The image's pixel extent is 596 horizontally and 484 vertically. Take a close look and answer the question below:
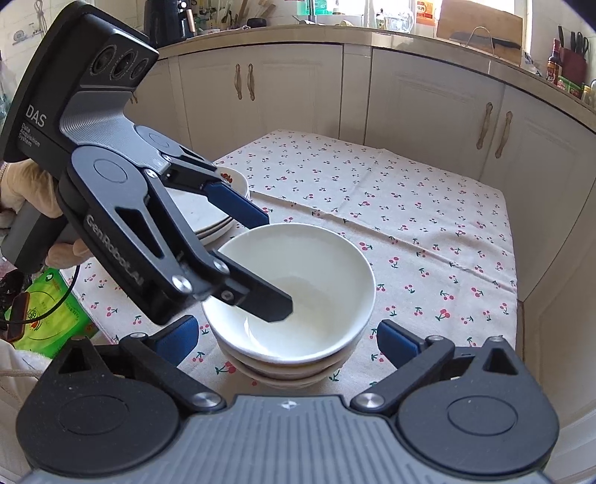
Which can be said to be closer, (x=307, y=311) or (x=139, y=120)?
(x=307, y=311)

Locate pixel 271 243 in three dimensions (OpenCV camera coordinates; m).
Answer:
(-0.012, -0.008, 0.189)

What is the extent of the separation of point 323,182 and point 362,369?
12.64 inches

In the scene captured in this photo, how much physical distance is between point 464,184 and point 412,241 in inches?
9.91

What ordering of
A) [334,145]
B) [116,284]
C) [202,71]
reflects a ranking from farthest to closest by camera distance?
[202,71] → [334,145] → [116,284]

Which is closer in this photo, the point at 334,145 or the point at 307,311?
the point at 307,311

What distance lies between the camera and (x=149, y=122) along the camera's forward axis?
1272 millimetres

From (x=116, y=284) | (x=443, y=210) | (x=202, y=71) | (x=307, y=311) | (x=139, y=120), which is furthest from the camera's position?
(x=139, y=120)

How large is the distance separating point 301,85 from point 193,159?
0.762 metres

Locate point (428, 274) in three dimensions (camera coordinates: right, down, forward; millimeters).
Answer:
(162, 22, 293)

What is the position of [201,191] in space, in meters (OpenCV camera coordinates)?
(-0.064, -0.047, 0.193)

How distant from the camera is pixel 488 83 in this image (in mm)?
471

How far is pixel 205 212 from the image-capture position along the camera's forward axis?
0.391 metres

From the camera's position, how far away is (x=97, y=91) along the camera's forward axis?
9.7 centimetres

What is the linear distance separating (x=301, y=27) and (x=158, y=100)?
883mm

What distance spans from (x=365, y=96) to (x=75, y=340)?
85.0cm

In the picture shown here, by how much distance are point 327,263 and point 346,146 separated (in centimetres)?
46.6

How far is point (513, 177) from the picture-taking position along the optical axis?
0.574m

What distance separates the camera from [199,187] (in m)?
0.188

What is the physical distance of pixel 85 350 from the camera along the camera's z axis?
69mm

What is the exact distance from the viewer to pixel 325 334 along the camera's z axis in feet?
0.544

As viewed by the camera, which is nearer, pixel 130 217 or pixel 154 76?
pixel 130 217

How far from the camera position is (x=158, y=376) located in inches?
2.50
